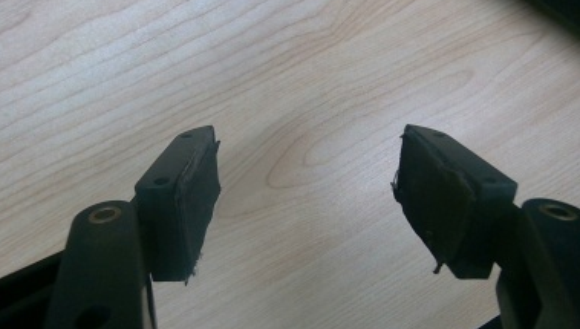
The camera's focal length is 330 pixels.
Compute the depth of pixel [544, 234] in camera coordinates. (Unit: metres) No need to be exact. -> The depth is 0.06 metres.
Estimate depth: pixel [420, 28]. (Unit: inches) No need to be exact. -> The depth is 7 inches.
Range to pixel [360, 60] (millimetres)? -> It's 174 millimetres away.
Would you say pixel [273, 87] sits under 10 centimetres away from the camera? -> no
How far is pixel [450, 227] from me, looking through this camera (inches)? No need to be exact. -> 3 inches.
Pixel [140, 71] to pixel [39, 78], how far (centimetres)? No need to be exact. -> Around 5 centimetres, point to point.
